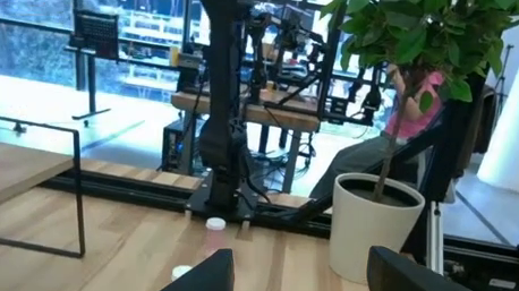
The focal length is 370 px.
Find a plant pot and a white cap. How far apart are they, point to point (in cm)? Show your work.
Plant pot: pixel (369, 223), depth ~ 51.2 cm
White cap: pixel (215, 223), depth ~ 53.8 cm
Difference in the image plane ~ 21.8 cm
Depth difference = 53.8 - 51.2 = 2.6 cm
Distance = sqrt(difference in the image plane**2 + depth difference**2) = sqrt(21.8**2 + 2.6**2) = 22.0 cm
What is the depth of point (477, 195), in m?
3.846
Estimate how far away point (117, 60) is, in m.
3.847
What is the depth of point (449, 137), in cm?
59.1
